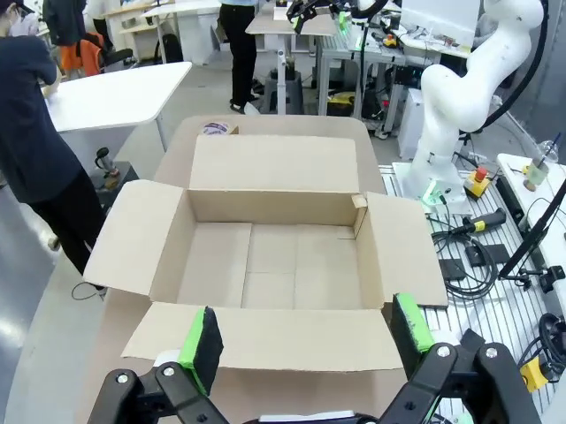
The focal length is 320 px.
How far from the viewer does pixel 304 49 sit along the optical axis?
4327mm

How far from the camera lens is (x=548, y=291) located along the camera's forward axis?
0.684 metres

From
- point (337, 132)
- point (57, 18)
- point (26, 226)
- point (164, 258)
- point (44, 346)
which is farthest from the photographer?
point (57, 18)

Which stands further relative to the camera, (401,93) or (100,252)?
(401,93)

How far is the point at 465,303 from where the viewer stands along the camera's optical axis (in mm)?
702

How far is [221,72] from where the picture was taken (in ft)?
11.844

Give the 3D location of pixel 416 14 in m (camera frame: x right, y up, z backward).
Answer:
(1.021, 1.537, -1.941)

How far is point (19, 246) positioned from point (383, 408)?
2.412m

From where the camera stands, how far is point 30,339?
1287mm

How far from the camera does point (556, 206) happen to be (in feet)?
1.557

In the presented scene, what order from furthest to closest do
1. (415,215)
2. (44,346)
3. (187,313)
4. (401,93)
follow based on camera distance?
(401,93), (44,346), (415,215), (187,313)

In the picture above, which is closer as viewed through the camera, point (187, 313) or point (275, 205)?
point (187, 313)

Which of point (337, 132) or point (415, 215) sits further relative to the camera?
point (337, 132)

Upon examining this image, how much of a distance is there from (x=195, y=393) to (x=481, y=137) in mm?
3471

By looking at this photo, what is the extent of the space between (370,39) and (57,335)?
296.4 cm

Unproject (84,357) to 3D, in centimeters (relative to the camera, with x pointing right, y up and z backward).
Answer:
(-98.5, -70.4, -127.4)

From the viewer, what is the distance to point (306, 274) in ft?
1.975

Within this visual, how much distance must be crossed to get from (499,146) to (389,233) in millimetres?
3012

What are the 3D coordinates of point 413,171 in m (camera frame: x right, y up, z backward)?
(0.406, 0.138, -0.925)

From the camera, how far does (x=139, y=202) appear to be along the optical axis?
56.1 cm

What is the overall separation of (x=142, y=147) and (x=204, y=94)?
1.074m

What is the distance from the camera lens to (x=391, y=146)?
2.499 metres

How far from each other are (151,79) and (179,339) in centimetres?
132.2
